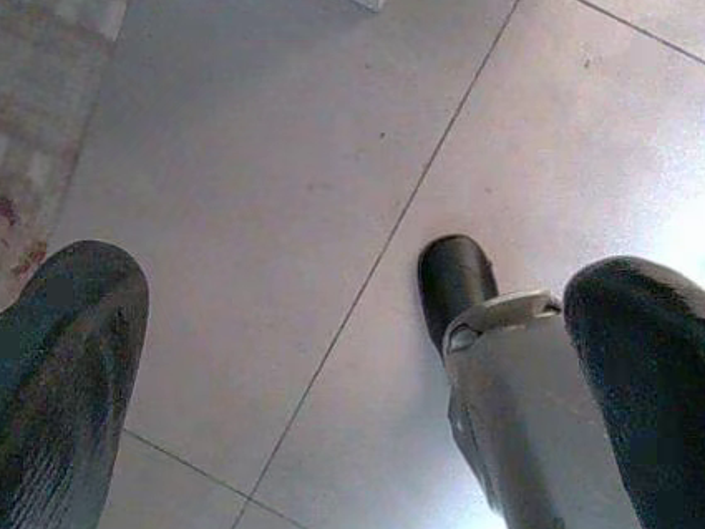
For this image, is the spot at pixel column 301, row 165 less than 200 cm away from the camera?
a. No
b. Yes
b. Yes
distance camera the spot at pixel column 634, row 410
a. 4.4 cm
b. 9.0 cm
b. 9.0 cm
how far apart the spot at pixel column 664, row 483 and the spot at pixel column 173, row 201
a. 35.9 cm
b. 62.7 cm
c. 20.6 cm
b. 62.7 cm
